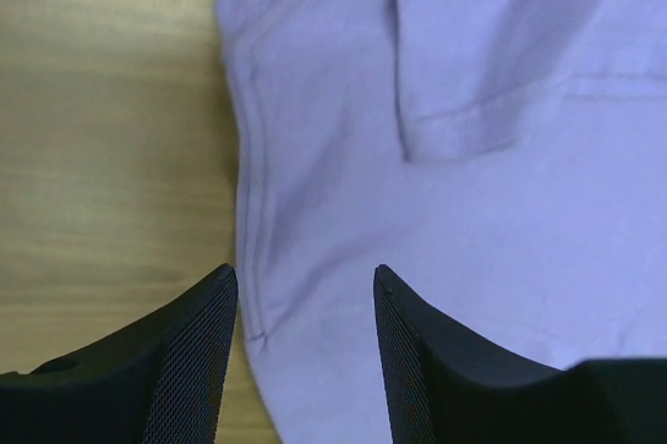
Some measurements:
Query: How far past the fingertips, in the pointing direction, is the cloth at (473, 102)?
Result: About 9.1 cm along the axis.
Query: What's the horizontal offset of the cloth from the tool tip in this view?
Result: It's 7.3 cm right.
